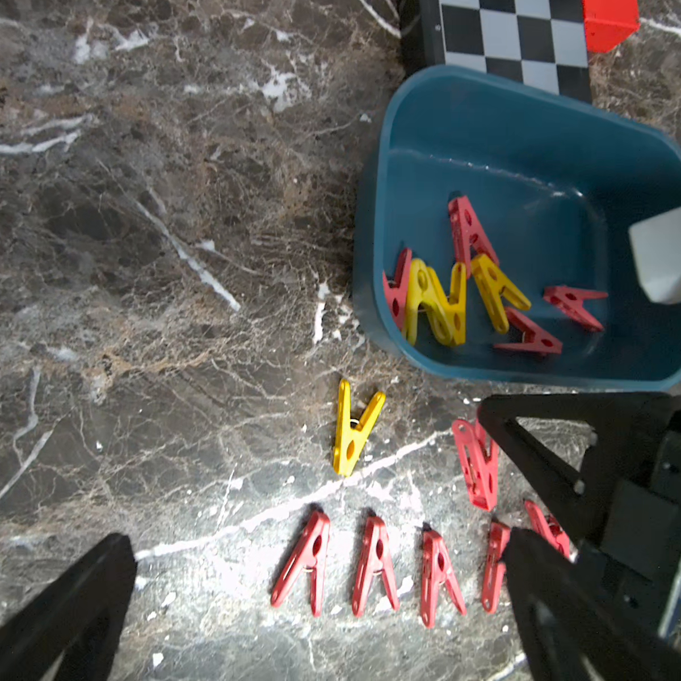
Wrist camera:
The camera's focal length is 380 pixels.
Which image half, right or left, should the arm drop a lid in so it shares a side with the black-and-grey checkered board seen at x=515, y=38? right
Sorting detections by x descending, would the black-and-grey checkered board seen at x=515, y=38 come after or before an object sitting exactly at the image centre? before
